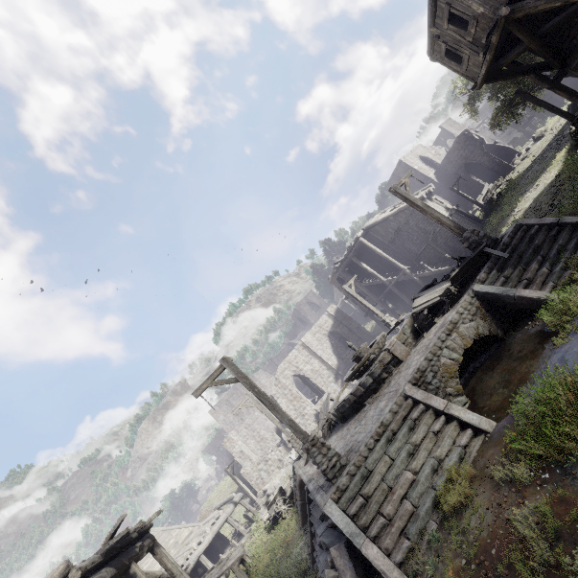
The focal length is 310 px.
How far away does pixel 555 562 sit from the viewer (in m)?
3.88

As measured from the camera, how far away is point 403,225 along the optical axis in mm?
29484

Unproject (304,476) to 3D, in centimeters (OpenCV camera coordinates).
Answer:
(62, 752, 1227)

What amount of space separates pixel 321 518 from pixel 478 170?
4300cm

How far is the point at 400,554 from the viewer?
619 cm

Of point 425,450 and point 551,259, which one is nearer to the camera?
point 425,450

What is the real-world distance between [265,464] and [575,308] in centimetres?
3056

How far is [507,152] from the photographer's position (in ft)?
117

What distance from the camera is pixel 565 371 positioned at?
627 cm

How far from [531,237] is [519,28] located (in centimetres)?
779

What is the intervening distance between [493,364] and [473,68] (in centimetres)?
1384

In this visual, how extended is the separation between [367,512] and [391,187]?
11609 mm

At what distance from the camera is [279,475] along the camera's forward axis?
29.6 meters

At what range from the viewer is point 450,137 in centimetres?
5113

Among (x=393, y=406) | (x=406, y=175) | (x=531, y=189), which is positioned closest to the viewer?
(x=393, y=406)

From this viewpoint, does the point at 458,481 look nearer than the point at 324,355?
Yes

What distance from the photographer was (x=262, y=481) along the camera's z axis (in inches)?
1178

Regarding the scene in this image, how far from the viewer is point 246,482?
37657 mm

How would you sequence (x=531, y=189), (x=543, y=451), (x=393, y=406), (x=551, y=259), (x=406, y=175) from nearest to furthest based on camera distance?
(x=543, y=451) < (x=393, y=406) < (x=551, y=259) < (x=406, y=175) < (x=531, y=189)

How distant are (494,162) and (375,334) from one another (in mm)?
24214

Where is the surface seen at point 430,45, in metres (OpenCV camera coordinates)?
(6.83, -11.71, 14.85)

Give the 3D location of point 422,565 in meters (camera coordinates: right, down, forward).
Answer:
(2.56, 5.30, 5.90)

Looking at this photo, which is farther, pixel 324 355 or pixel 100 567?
pixel 324 355
